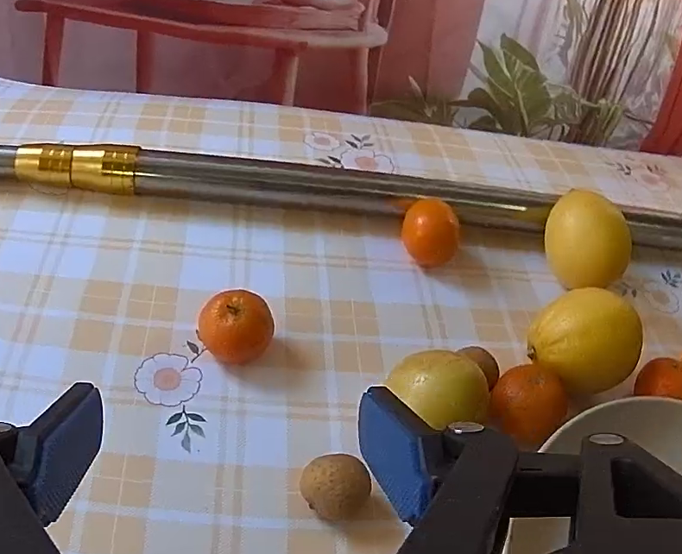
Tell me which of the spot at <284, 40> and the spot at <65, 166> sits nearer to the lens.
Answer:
It looks like the spot at <65, 166> is nearer.
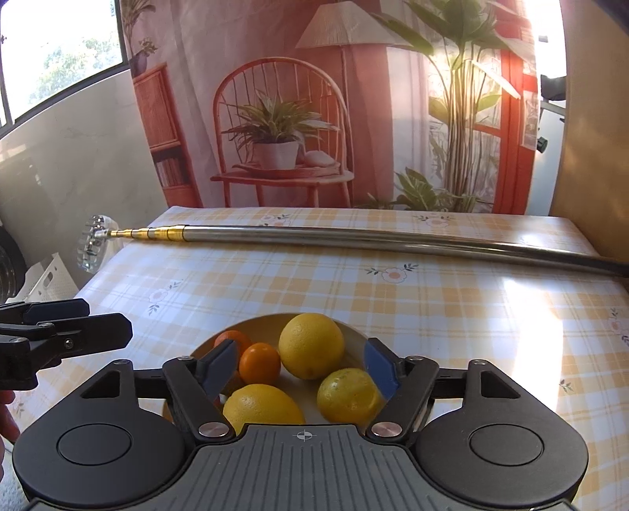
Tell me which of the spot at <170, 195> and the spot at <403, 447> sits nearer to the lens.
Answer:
It looks like the spot at <403, 447> is nearer.
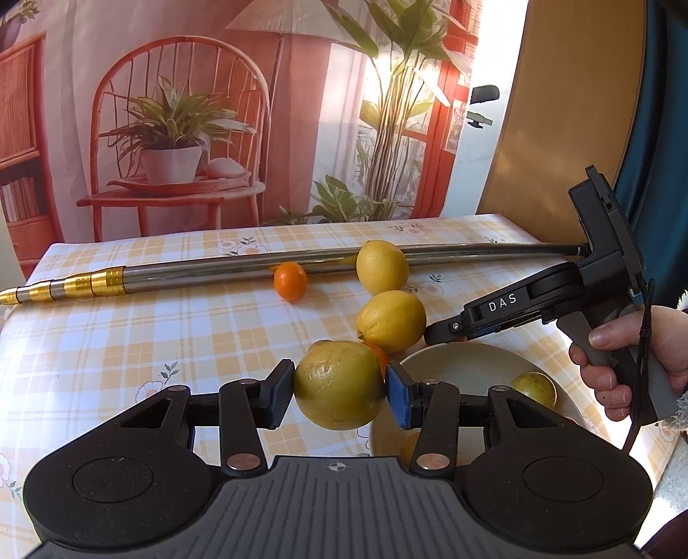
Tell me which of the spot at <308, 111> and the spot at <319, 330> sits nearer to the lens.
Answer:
It looks like the spot at <319, 330> is nearer.
